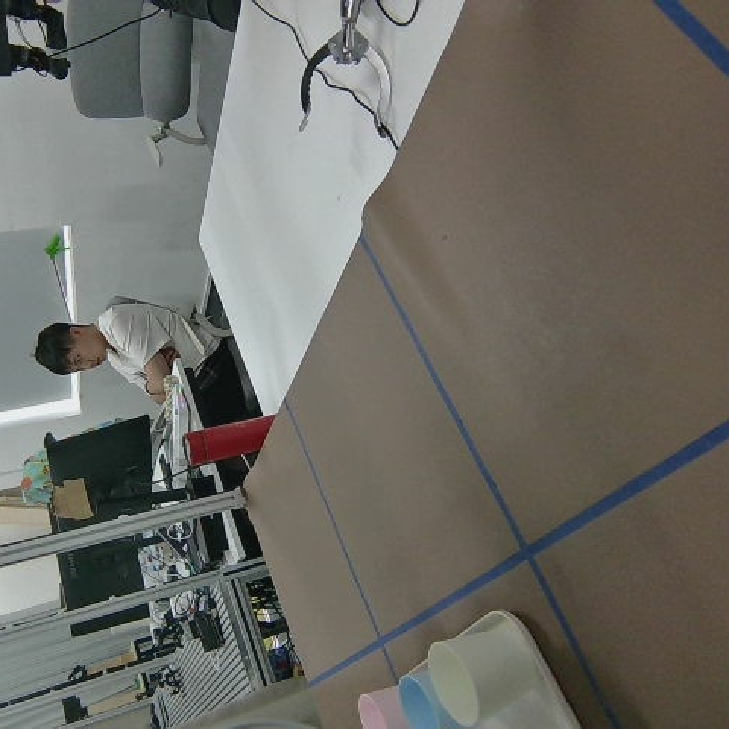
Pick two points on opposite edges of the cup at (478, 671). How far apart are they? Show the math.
Physical size ≈ 10.1 cm
Opposite edges: (436, 693), (528, 647)
Size in the image = √((528 - 436)² + (693 - 647)²) = 103 px
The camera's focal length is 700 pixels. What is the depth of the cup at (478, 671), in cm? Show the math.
Depth = focal length × physical size / size in the image = 700 × 10.1 / 103 = 68.6 cm
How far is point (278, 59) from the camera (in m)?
1.190
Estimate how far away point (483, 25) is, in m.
0.581
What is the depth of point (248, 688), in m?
1.885
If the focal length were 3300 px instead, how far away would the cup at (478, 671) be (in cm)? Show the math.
Depth = focal length × physical size / size in the image = 3300 × 10.1 / 103 = 323.6 cm
